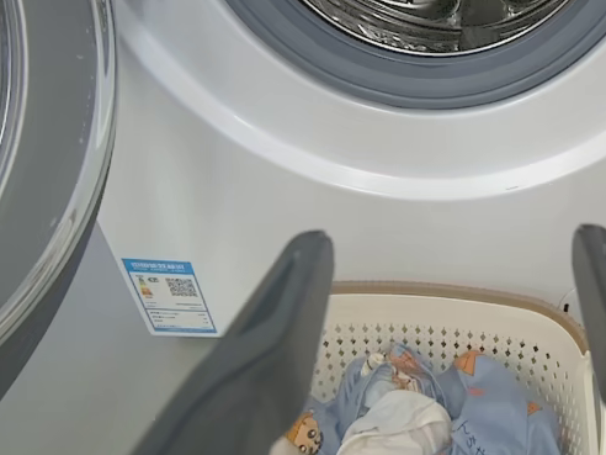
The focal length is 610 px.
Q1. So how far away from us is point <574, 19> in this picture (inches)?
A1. Somewhere near 14.9 in.

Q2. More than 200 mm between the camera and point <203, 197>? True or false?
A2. true

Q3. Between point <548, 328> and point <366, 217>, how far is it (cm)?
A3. The distance is about 18.0 cm.

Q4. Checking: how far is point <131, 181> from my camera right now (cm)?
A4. Close to 54.8 cm.

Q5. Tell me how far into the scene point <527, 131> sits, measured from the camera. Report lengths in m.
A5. Maybe 0.449 m.

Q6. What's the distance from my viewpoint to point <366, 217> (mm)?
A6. Around 523 mm.

